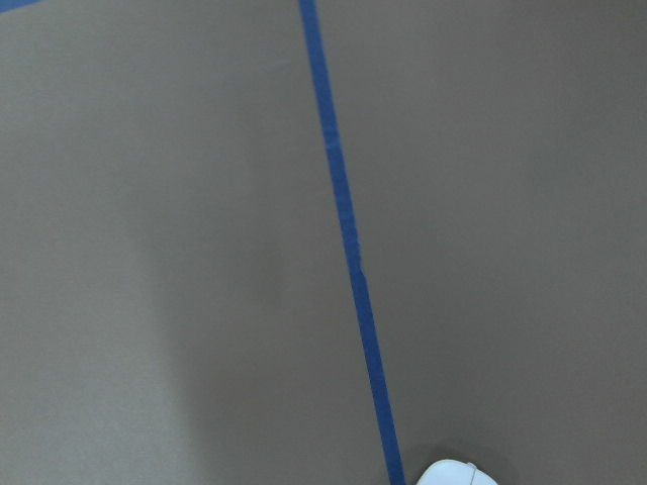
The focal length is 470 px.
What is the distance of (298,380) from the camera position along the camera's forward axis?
1.016 feet

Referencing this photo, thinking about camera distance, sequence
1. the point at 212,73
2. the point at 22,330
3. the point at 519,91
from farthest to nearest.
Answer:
the point at 22,330 → the point at 212,73 → the point at 519,91

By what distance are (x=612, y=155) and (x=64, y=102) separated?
34.4cm

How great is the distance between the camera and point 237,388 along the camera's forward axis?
316 mm

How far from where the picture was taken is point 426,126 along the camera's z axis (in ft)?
0.93

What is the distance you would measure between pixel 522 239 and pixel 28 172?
0.33m

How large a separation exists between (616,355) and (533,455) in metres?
0.08

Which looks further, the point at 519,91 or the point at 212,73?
the point at 212,73

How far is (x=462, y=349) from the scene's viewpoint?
0.29 metres

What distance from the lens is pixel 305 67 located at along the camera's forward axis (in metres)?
0.29

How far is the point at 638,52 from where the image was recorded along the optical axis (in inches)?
10.39

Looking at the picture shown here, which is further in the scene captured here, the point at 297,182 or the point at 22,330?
the point at 22,330

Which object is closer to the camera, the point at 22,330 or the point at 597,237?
the point at 597,237

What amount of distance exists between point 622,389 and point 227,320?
24.9 centimetres

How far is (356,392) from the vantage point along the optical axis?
305 millimetres

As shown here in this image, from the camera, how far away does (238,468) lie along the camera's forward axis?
32.2 cm

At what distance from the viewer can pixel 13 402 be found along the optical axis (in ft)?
1.11

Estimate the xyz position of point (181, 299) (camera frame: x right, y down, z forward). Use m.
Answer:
(-0.095, 0.037, 0.315)

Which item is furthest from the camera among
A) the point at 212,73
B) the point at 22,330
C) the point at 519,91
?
the point at 22,330

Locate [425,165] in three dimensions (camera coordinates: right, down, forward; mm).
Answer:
(62, -48, 285)

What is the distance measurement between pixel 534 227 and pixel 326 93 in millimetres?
150

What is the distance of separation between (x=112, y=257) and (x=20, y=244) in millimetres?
69

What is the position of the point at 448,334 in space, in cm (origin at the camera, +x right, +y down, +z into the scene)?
(7.8, 5.7, 29.4)
